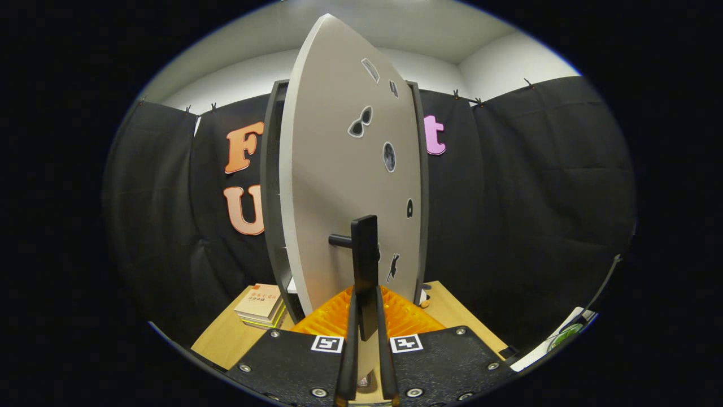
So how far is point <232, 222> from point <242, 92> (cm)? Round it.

91 cm

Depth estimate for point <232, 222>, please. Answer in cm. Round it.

77 cm

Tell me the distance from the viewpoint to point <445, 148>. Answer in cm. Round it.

84 cm

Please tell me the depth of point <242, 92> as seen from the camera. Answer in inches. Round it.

28 in

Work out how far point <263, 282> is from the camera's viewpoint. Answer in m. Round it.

0.83 m

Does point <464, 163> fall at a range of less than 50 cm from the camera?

Nope

